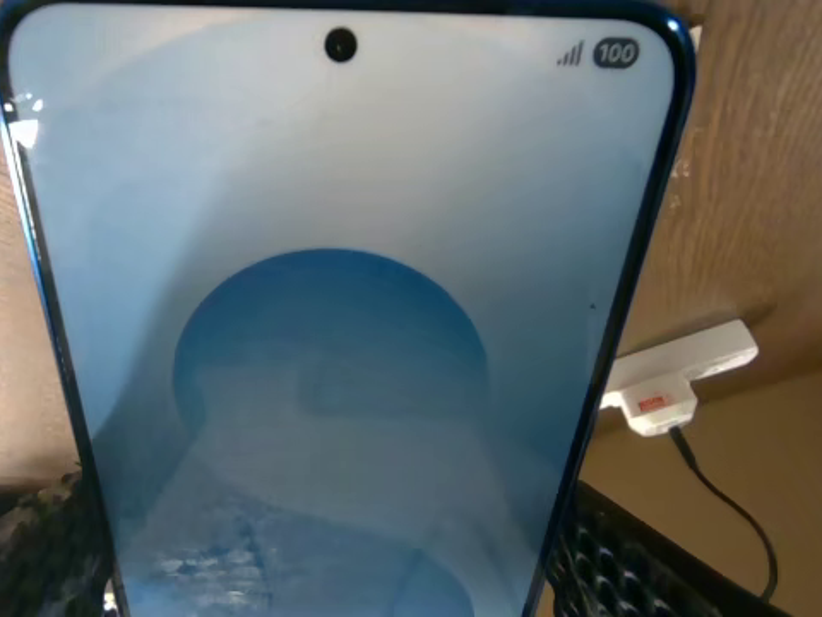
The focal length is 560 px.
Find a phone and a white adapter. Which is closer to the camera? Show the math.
Phone: at (341, 182), depth ≈ 6.4 cm
White adapter: at (653, 374), depth ≈ 43.6 cm
Comparison: 6.4 < 43.6
Answer: phone
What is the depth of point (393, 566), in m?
0.091
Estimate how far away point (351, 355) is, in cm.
7.4
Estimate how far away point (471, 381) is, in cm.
7.5
